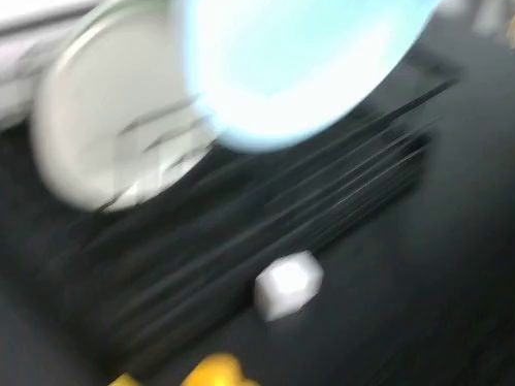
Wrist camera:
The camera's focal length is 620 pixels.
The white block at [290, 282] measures 4 centimeters across.
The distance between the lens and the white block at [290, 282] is 51 centimeters.
